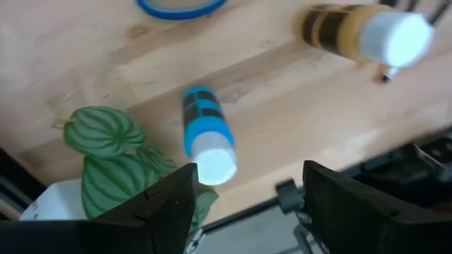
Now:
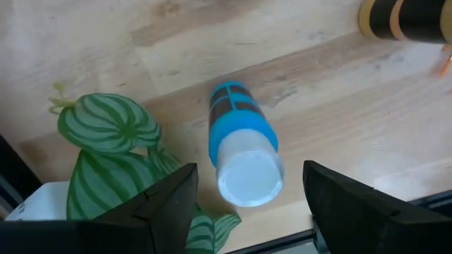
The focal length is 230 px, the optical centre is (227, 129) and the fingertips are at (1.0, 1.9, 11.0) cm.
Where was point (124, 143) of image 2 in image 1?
[119, 148]
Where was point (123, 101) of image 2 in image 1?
[112, 112]
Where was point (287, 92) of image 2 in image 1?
[245, 91]
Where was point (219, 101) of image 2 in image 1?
[189, 107]
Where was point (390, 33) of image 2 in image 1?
[314, 45]
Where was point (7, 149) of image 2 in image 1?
[7, 158]
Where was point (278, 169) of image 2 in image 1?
[232, 159]
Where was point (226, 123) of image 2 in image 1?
[195, 126]
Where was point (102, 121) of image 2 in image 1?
[98, 132]
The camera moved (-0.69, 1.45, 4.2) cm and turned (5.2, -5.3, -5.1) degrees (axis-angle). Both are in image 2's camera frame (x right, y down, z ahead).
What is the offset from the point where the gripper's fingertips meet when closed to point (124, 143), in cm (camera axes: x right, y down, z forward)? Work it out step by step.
Same point in image 1: (119, 148)
Lens distortion: small
With the camera's turn undone = (119, 148) rotated by (-5.2, 5.3, 5.1) degrees = (141, 160)
Disparity in x = 141 - 124 = 17 px
Pixels from centre = 141 - 227 = -86 px
Depth = (focal length · move right - pixels from centre · move ahead) / disparity = (230 · (-0.69) - (-86) · 4.2) / 17 = (-158.7 - (-361.2)) / 17 = 202.5 / 17 = 11.9 cm
Right of the camera = (x - centre x) · depth / focal length = (124 - 227) · 11.9 / 230 = -5.3 cm
Down from the camera = (y - centre y) · depth / focal length = (143 - 129) · 11.9 / 230 = 0.7 cm
From the fingertips = (right, down, depth) - fingertips = (-5.3, 0.7, 11.9) - (1.0, 1.9, 11.0) = (-6.3, -1.2, 0.9) cm
Between the fingers? no
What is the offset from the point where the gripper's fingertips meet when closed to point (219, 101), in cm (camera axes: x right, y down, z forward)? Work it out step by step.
Same point in image 1: (189, 107)
Lens distortion: small
With the camera's turn undone = (189, 107) rotated by (-5.2, 5.3, 5.1) degrees = (212, 126)
Disparity in y = 126 - 101 = 25 px
Pixels from centre = 126 - 129 = -3 px
Depth = (focal length · move down - pixels from centre · move ahead) / disparity = (230 · 1.45 - (-3) · 4.2) / 25 = (333.5 - (-12.6)) / 25 = 346.1 / 25 = 13.8 cm
Right of the camera = (x - centre x) · depth / focal length = (219 - 227) · 13.8 / 230 = -0.5 cm
Down from the camera = (y - centre y) · depth / focal length = (101 - 129) · 13.8 / 230 = -1.7 cm
From the fingertips = (right, down, depth) - fingertips = (-0.5, -1.7, 13.8) - (1.0, 1.9, 11.0) = (-1.5, -3.6, 2.8) cm
Between the fingers? no
